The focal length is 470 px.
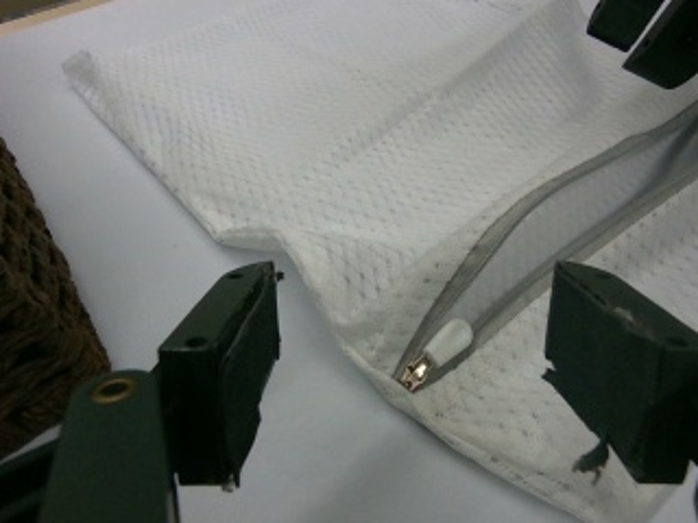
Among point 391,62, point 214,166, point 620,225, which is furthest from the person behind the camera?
point 391,62

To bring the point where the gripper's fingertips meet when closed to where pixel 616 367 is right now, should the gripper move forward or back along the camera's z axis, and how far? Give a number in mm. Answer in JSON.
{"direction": "back", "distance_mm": 37}

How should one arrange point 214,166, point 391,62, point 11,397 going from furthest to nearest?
point 391,62, point 214,166, point 11,397

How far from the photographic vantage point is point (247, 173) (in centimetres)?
23.0

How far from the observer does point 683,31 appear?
150 mm

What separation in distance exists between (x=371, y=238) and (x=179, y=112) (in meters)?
0.156

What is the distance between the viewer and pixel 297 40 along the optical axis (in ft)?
1.086

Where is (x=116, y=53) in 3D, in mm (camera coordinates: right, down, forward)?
(-158, -143, 330)

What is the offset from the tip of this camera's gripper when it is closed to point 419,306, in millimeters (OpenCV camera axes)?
(8, 9, 50)

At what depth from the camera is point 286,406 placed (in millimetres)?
153

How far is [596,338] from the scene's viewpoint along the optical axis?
3.14 inches

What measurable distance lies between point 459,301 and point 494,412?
3.9cm

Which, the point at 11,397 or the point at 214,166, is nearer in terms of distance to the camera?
the point at 11,397

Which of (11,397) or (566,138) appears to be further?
(566,138)

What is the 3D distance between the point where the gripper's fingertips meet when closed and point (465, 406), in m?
0.059

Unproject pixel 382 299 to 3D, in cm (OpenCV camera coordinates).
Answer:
(1.2, 1.3, 16.5)

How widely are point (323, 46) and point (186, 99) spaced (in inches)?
3.96

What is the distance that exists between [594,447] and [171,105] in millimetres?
270

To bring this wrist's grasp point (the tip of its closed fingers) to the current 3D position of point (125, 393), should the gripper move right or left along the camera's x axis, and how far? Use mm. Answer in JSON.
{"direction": "left", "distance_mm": 48}

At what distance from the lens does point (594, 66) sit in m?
0.260

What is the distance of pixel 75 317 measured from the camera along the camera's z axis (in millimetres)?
153

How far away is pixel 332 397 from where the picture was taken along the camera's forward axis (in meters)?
0.154

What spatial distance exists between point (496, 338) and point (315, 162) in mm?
119

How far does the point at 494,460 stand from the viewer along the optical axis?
136mm

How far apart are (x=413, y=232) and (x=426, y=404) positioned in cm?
7.1

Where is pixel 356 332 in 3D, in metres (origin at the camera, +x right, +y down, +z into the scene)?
(0.003, 0.024, 0.160)
